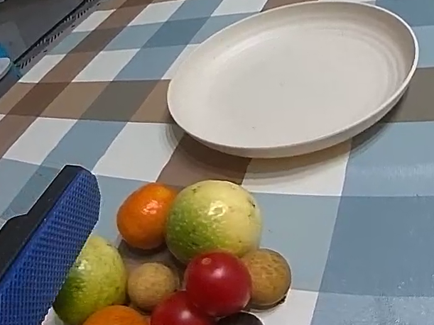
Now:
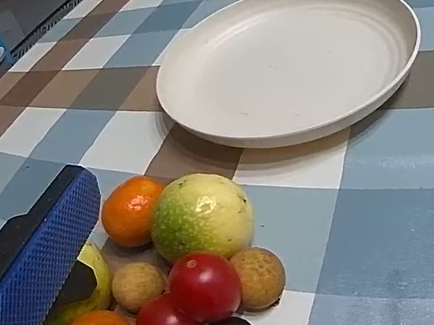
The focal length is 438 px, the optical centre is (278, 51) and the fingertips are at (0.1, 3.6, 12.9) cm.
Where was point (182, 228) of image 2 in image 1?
[196, 230]
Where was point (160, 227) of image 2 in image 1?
[175, 229]
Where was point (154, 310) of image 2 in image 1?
[168, 306]
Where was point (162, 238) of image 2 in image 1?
[176, 239]
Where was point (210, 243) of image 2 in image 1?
[222, 244]
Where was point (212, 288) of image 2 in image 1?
[225, 283]
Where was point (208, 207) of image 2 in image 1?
[220, 210]
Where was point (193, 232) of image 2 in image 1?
[207, 233]
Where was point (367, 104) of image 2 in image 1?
[368, 117]
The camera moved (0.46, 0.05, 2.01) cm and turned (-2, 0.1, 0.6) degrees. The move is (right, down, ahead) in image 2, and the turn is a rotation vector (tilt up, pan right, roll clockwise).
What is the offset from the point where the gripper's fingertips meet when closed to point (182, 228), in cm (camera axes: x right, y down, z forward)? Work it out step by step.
Match in image 1: (196, 230)
Lens distortion: too large to triangulate
Estimated depth ≈ 20.5 cm
Right of the camera ≈ -4.8 cm
Down from the camera ≈ 9.0 cm
Offset = (right, down, depth) - fingertips = (-4.8, 9.0, 20.5) - (0.1, 3.6, 12.9) = (-4.9, 5.4, 7.6) cm
Between the fingers? no
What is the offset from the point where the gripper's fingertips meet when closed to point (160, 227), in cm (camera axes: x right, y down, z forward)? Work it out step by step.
Match in image 1: (175, 229)
Lens distortion: too large to triangulate
Estimated depth ≈ 21.0 cm
Right of the camera ≈ -6.2 cm
Down from the camera ≈ 9.3 cm
Offset = (right, down, depth) - fingertips = (-6.2, 9.3, 21.0) - (0.1, 3.6, 12.9) = (-6.3, 5.7, 8.1) cm
Between the fingers? no
